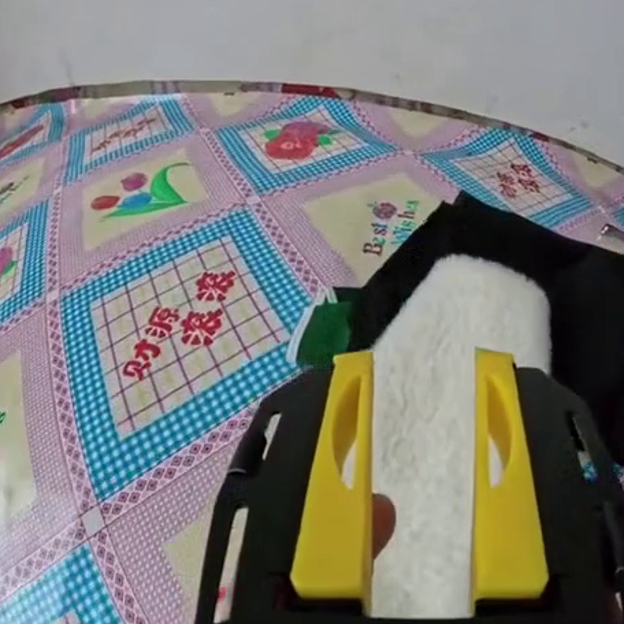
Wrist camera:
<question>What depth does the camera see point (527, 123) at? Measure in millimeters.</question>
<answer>~506 mm.</answer>
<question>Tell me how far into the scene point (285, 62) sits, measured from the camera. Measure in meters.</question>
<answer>~0.565 m.</answer>
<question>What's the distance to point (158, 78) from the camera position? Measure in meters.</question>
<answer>~0.630 m.</answer>
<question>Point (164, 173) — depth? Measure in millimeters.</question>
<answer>~451 mm.</answer>
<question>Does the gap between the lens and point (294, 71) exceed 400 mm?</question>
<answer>Yes.</answer>
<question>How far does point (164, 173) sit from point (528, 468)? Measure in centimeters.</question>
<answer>~48.8 cm.</answer>
